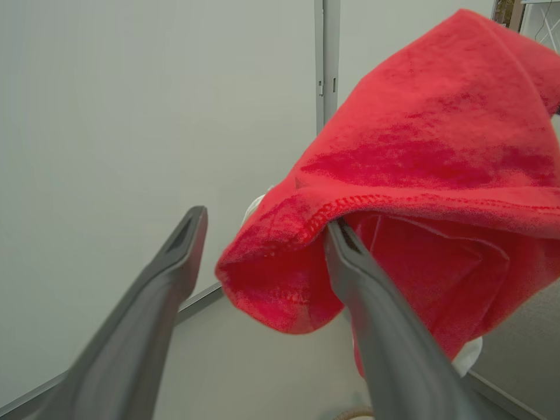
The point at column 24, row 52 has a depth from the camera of 12.4 inches.
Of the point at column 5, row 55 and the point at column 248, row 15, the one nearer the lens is the point at column 5, row 55.
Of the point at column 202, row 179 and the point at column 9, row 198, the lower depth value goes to the point at column 9, row 198.
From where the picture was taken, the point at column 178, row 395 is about 22.3 inches away.
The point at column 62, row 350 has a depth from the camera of 20.2 inches.
